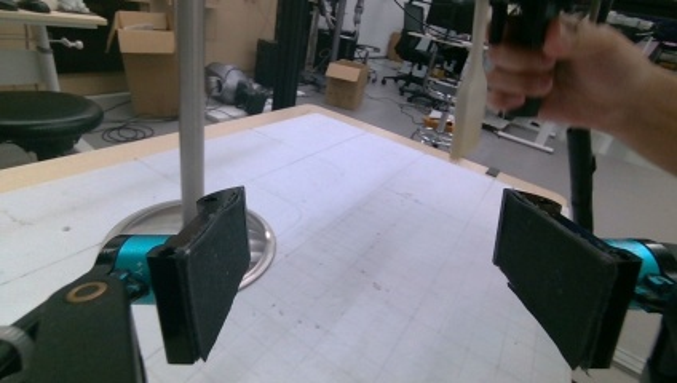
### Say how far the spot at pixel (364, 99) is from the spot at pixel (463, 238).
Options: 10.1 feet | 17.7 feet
10.1 feet

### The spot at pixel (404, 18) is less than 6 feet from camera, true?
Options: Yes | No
No

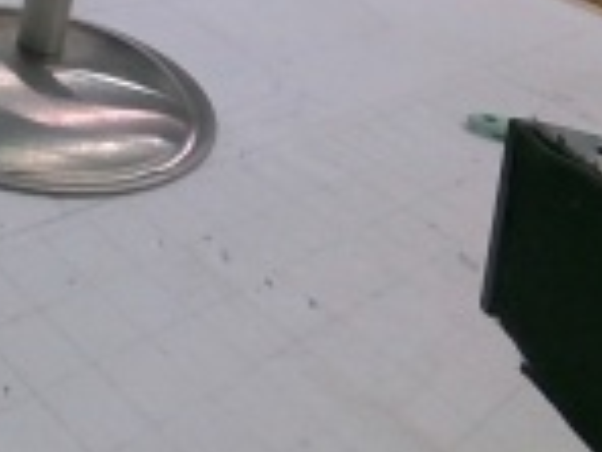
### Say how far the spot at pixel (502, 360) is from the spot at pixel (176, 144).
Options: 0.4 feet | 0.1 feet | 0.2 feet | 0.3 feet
0.4 feet

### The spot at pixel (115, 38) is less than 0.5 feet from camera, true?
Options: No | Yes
No

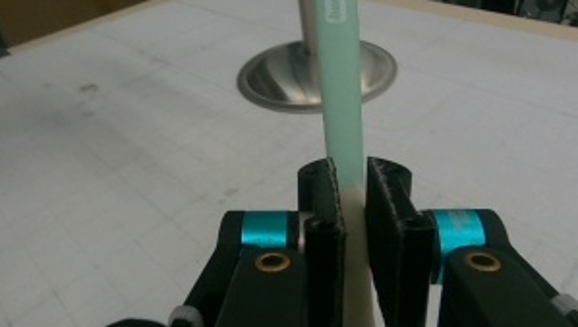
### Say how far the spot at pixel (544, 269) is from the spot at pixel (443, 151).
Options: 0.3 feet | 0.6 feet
0.3 feet

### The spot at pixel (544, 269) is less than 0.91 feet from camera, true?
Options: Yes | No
Yes

